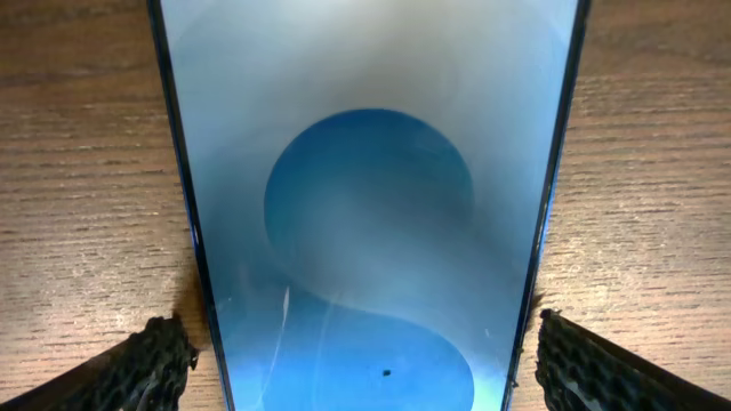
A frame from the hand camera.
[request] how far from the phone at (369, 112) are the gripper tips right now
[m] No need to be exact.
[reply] 0.06 m.
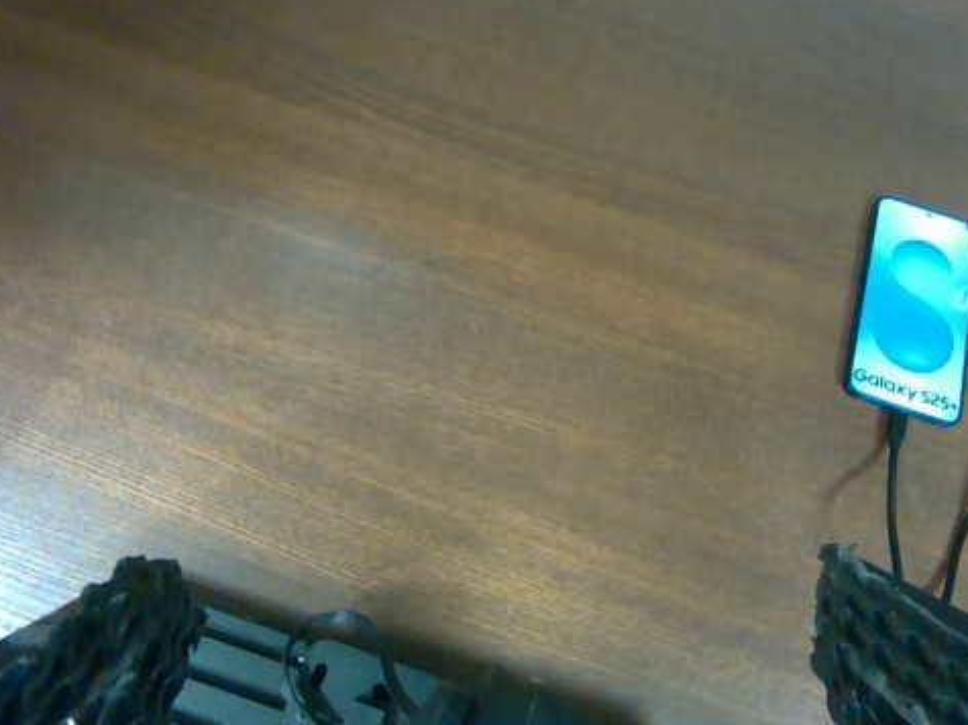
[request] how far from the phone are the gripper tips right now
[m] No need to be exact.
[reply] 0.43 m.
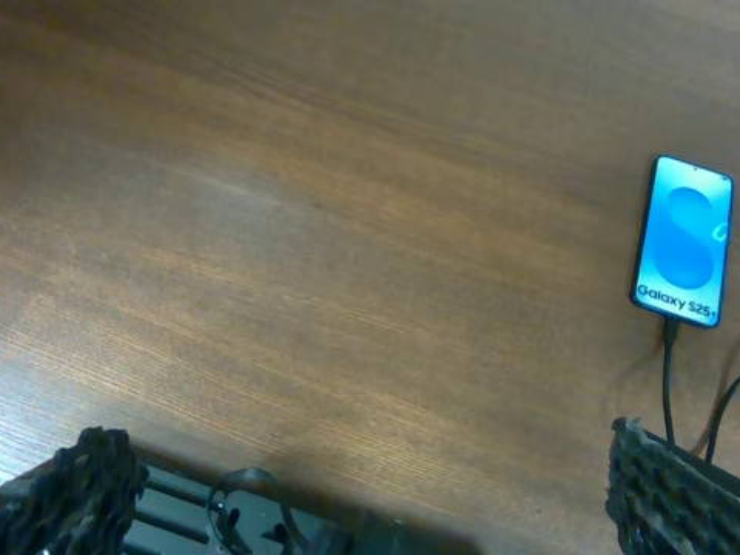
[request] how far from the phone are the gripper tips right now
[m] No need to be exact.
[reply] 0.43 m.
